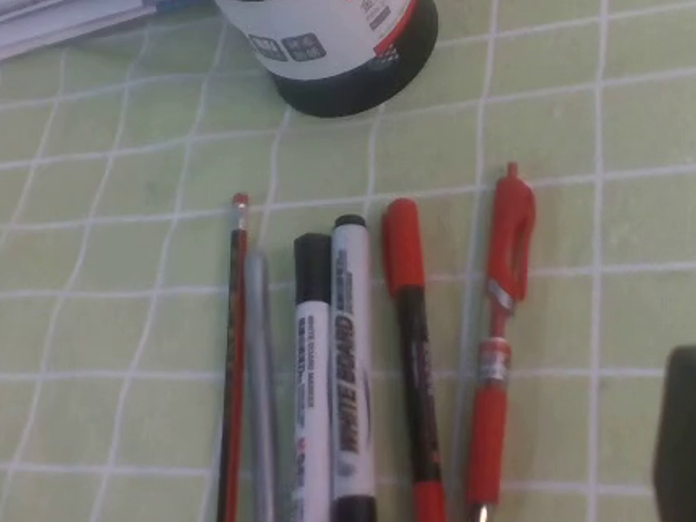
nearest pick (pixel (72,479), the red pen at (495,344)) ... the red pen at (495,344)
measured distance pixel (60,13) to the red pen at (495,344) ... 0.320 meters
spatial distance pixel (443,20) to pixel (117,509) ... 0.252 meters
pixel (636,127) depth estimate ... 0.375 meters
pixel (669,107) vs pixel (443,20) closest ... pixel (669,107)
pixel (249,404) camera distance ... 0.378 meters
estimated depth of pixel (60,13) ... 0.527 meters
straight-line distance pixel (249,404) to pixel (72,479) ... 0.083 meters
